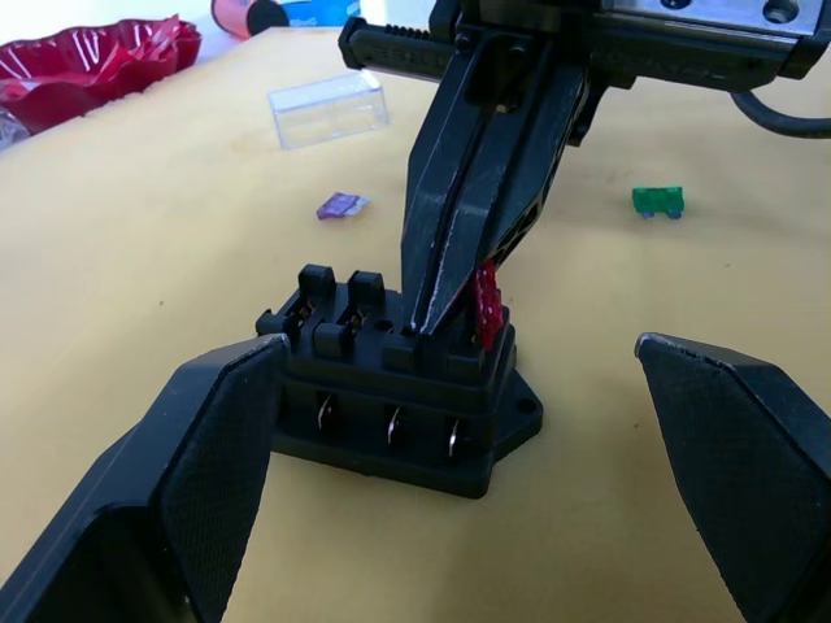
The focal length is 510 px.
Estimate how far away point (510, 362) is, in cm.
13.6
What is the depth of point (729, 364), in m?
0.076
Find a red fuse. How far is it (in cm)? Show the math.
Pixel: (488, 305)
Opposite edges: (485, 261), (491, 349)
Apparent span = √((491 - 485)² + (349 - 261)²) = 88 px
True span ≈ 2.1 cm
Depth = focal length × true span / apparent span = 510 × 2.1 / 88 = 12.2 cm
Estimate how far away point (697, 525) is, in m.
0.080
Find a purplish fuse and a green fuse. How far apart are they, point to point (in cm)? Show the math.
Purplish fuse: pixel (339, 204), depth ≈ 23.9 cm
Green fuse: pixel (657, 201), depth ≈ 20.6 cm
Offset across the image ≈ 13.4 cm
Depth offset = 23.9 - 20.6 = 3.3 cm
Straight-line distance = √(offset across the image² + depth offset²) = √(13.4² + 3.3²) = 13.8 cm
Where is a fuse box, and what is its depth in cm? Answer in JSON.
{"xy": [396, 387], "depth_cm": 12.2}
